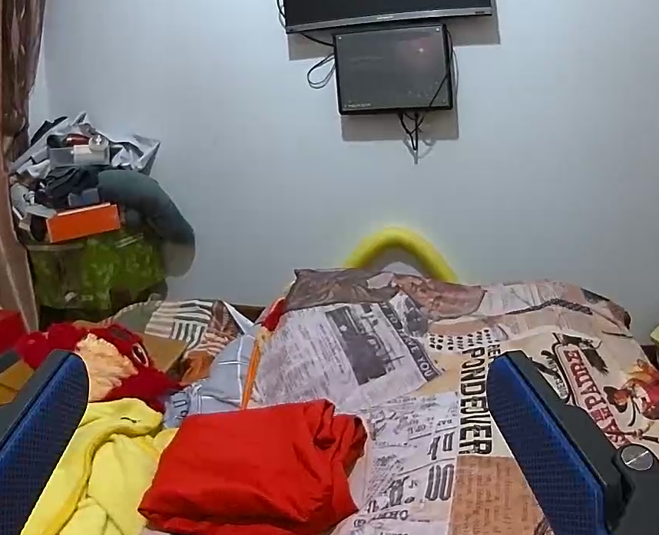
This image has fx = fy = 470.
1. Along the viewing direction, how far away is the crumpled yellow garment located at (84, 492)? Report lengths in inches. A rough figure will do. Tell me briefly.
From the lens, the crumpled yellow garment located at (84, 492) is about 19 inches away.
2. Along the viewing direction, how far away is the spot at pixel (381, 8)? Report lengths in inches. A rough figure will do. Tell me briefly.
From the lens, the spot at pixel (381, 8) is about 55 inches away.
3. Along the viewing direction, how far away is the folded red garment located at (256, 465)? Report lengths in inches. A rough figure will do. Tell me briefly.
From the lens, the folded red garment located at (256, 465) is about 21 inches away.
4. Along the viewing direction, how far away is the spot at pixel (194, 401)? Report lengths in inches. A rough figure will do. Tell me briefly.
From the lens, the spot at pixel (194, 401) is about 30 inches away.
5. Along the viewing direction, how far away is the spot at pixel (80, 350)? Report lengths in inches. A rough figure will do. Tell me briefly.
From the lens, the spot at pixel (80, 350) is about 30 inches away.
